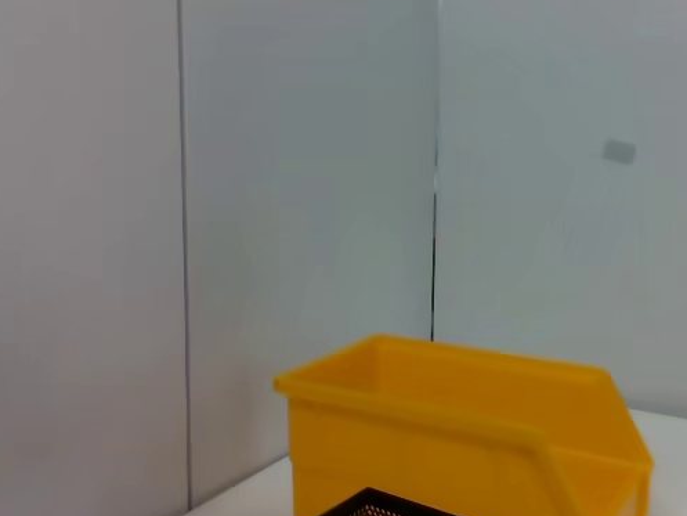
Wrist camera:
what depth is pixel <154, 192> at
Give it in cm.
Pixel <154, 192> sits about 58.4 cm away.
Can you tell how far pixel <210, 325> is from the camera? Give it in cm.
Maybe 64.6 cm.
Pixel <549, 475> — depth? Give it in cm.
Its depth is about 46.8 cm.
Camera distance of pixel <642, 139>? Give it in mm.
Around 847 mm.
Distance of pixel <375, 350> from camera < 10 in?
Nope
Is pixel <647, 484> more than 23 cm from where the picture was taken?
Yep
